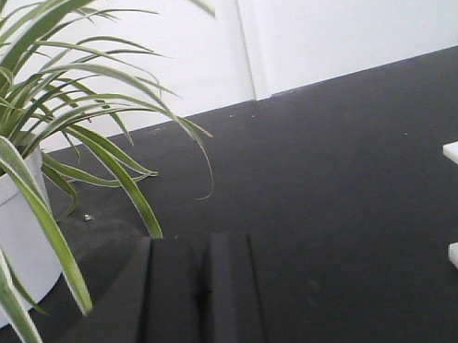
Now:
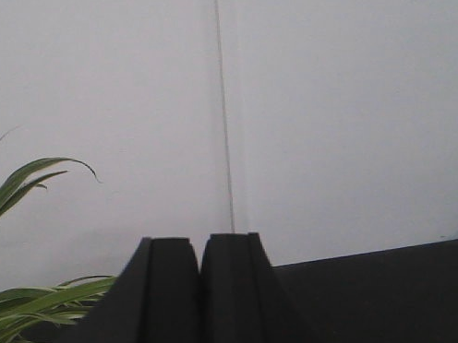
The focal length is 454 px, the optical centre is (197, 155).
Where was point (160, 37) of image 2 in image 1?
out of view
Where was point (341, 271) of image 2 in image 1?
[355, 81]
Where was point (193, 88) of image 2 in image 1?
out of view
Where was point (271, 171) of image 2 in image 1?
out of view
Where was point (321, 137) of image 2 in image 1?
out of view
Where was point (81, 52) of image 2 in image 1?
out of view
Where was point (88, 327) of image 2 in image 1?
on the gripper
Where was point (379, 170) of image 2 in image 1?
out of view
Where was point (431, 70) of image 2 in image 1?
out of view
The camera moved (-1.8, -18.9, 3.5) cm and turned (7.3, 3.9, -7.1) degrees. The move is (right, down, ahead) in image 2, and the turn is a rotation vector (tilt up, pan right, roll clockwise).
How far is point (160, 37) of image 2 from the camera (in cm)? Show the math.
Match in image 1: out of view, so can't triangulate
Depth ≈ 65.7 cm
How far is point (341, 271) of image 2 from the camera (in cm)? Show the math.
Match in image 1: (355, 81)
Lens distortion: small
Corrected for the turn = (355, 81) rotated by (-7.3, -3.9, 7.1) degrees = (324, 158)
Parallax in y = 158 − 271 = -113 px
Pixels from centre = 158 − 155 = 3 px
Depth = (focal length × move down − pixels from centre × move ahead) ÷ parallax = (454 × (-18.9) − 3 × 3.5) ÷ (-113) = (-8580.6 − 10.5) ÷ (-113) = -8591.1 ÷ (-113) = 76.0 cm
